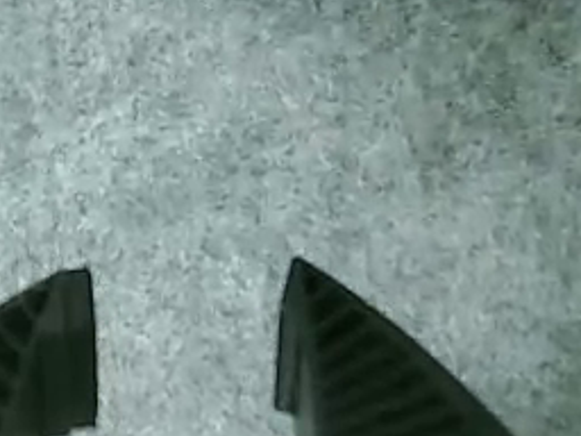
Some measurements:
Estimate, in the real 3D scene, the distance from the spot at [266, 271] to the spot at [307, 171].
=> about 2.1 cm
What is the depth value of the spot at [400, 121]?
=> about 19.8 cm
What's the camera depth reading for the spot at [266, 271]?
=> about 20.4 cm
The spot at [445, 332] is how far from the camera?
=> about 20.9 cm
From where this photo was taken, how far away is the spot at [110, 121]?
=> about 19.6 cm
Where along the depth axis is the spot at [307, 171], counting from the camera?
=> about 20.0 cm
the camera and the spot at [563, 253] less than 10 cm apart? Answer yes or no.
=> no
